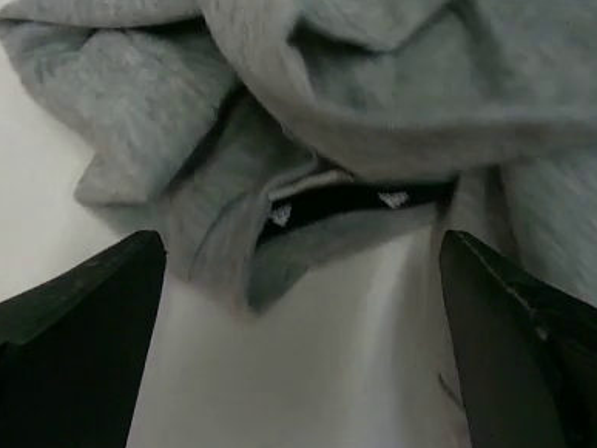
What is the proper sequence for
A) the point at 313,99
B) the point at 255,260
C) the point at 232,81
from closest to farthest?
the point at 313,99, the point at 232,81, the point at 255,260

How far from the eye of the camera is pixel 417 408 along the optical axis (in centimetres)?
18.3

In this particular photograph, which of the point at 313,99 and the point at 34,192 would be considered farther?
the point at 34,192

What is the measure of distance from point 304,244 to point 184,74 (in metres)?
0.06

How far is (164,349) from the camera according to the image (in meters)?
0.18

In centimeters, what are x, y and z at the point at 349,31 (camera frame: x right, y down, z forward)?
(1.1, -4.1, 12.5)

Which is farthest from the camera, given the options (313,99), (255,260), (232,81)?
(255,260)

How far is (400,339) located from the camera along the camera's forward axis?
17.9 cm

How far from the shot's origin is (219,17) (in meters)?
0.12

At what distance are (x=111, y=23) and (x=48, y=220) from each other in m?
0.06

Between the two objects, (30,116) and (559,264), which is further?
(30,116)

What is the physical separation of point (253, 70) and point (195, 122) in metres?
0.02

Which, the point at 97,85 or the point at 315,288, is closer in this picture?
the point at 97,85

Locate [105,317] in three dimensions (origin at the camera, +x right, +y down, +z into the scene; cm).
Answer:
(-3.6, 1.7, 11.7)

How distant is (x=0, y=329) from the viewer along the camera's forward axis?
0.294 ft

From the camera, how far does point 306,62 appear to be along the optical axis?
0.423 ft

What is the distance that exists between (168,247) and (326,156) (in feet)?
0.18

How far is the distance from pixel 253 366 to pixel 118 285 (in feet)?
0.22

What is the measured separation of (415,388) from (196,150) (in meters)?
0.10

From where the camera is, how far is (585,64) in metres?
0.13

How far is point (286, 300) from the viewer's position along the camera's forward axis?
176 millimetres

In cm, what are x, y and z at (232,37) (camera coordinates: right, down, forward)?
(-1.4, -3.9, 12.3)

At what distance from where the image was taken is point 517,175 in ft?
0.44
